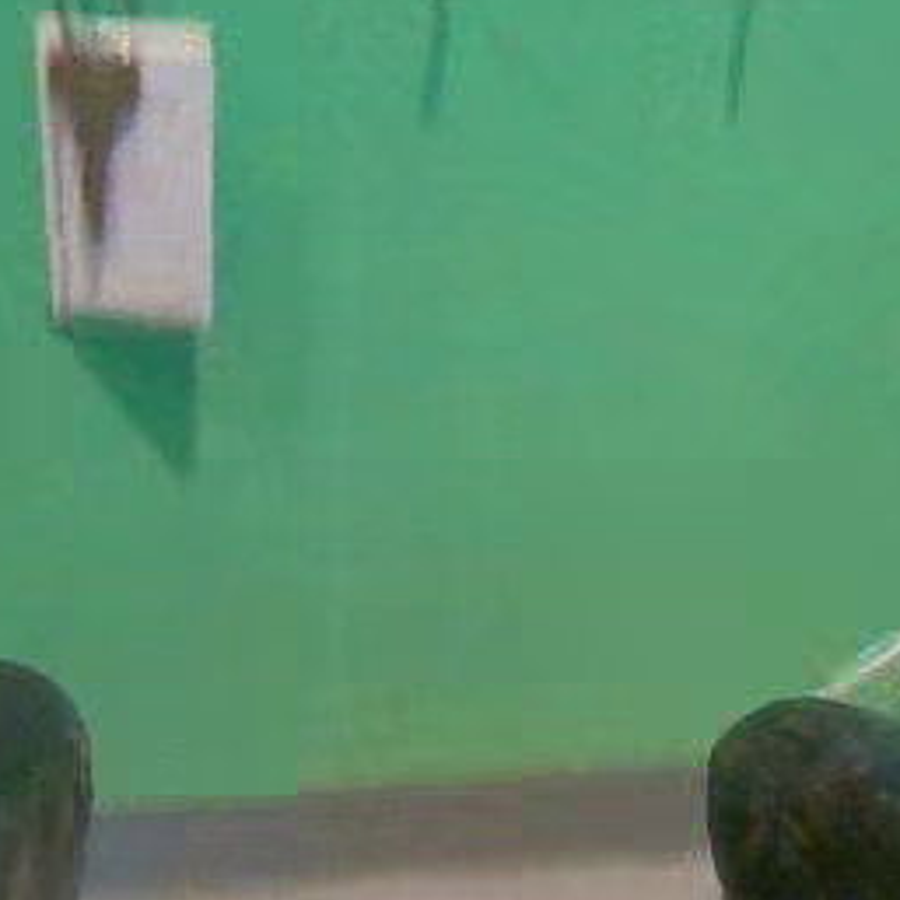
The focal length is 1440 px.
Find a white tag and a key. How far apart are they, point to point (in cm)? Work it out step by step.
White tag: at (145, 274), depth ≈ 39.8 cm
Key: at (92, 75), depth ≈ 37.2 cm
Offset across the image ≈ 4.7 cm
Depth offset = 39.8 − 37.2 = 2.6 cm
Total distance = √(offset across the image² + depth offset²) = √(4.7² + 2.6²) = 5.4 cm
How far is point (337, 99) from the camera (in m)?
0.398
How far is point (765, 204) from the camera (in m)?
0.438
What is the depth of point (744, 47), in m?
0.412
